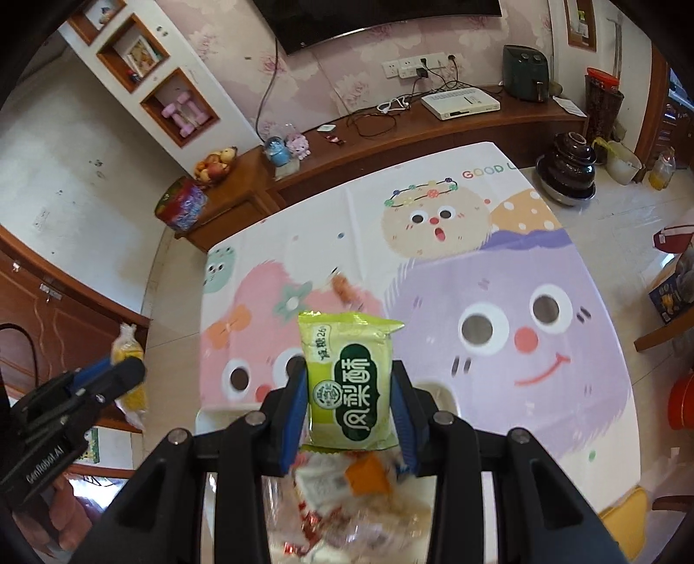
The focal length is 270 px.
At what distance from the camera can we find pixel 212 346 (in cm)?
43.9

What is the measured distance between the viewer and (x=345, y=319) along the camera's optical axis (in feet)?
0.391

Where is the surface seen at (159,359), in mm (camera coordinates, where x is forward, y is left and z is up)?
(1489, 1323, -423)

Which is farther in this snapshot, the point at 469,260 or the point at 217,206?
the point at 217,206

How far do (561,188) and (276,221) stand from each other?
1.286 m

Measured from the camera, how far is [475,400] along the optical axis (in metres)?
0.266

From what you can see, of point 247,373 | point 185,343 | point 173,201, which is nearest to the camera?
point 247,373

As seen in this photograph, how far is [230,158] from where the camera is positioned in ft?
3.409

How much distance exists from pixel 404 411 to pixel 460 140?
1.238 metres

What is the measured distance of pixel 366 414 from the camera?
0.109 metres

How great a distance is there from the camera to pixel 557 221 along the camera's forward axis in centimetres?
30.3

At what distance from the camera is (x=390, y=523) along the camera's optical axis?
21.0 centimetres

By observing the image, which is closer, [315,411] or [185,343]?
[315,411]

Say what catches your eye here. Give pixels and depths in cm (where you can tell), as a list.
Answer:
- possibly white tray [434, 390]
- green packet [350, 385]: 11.0 cm

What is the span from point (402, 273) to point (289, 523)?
0.361 meters

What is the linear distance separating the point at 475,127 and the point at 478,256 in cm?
95.5

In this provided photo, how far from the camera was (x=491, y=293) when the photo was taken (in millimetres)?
307

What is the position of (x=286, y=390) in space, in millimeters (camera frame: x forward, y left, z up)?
(100, 25, -37)
